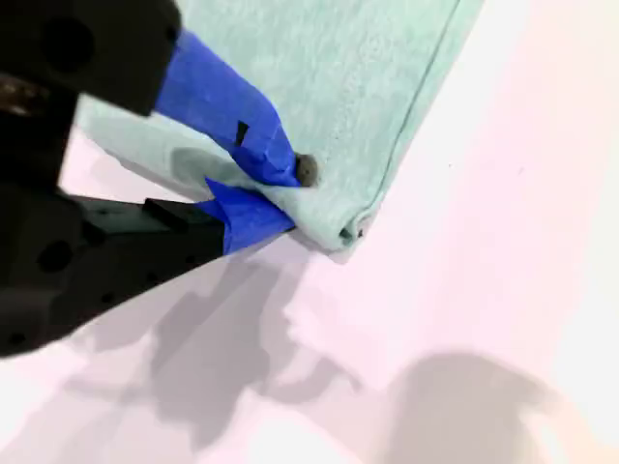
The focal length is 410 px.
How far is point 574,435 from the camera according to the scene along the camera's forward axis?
8.9 cm

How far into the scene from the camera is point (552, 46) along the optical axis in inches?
4.13

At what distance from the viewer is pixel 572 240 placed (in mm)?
96

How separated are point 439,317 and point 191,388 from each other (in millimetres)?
71

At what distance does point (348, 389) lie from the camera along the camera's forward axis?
0.104m

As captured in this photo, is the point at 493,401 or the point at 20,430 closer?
the point at 493,401

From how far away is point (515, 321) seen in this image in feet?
0.316

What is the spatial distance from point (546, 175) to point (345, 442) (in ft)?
0.279

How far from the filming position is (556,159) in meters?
0.100

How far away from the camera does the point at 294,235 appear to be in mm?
117

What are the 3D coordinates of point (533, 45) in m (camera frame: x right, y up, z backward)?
(0.050, 0.049, -0.106)

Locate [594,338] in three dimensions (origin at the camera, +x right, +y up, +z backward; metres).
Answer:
(0.056, -0.027, -0.091)

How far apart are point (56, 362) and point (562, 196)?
0.152 metres

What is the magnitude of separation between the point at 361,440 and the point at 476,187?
7.3 centimetres

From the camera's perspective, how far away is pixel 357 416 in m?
0.102

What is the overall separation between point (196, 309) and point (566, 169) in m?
0.105

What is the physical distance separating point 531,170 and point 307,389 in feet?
0.267

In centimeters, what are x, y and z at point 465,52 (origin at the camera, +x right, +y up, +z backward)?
(3.5, 4.9, -11.1)

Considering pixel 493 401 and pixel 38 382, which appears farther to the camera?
pixel 38 382

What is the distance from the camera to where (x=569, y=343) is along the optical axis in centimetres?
9.2
